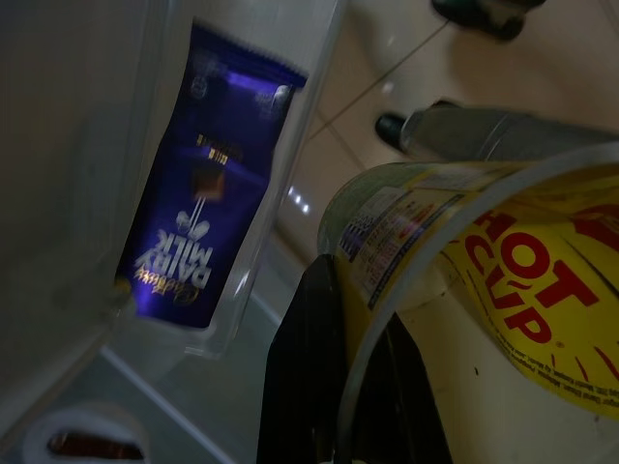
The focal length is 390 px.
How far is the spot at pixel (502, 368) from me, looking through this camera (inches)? 5.2
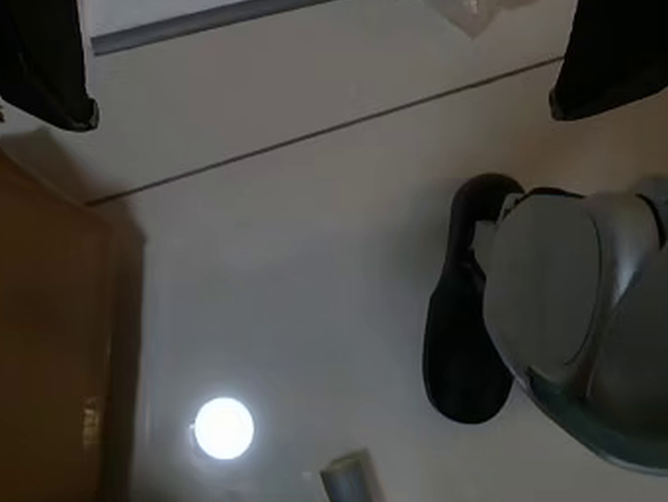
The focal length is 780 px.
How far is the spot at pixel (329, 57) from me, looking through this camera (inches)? 24.7
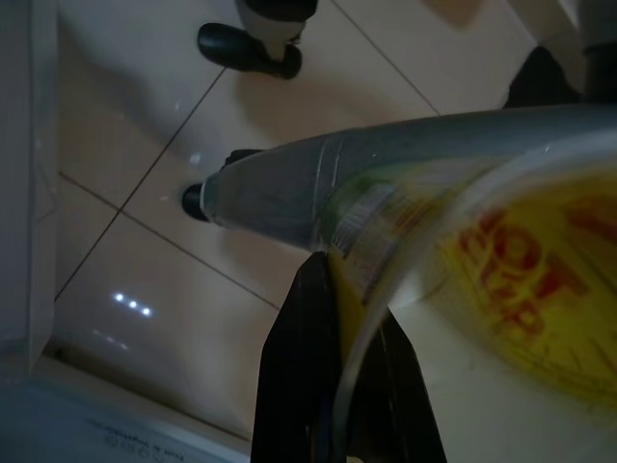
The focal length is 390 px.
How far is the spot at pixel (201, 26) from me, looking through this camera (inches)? 25.8
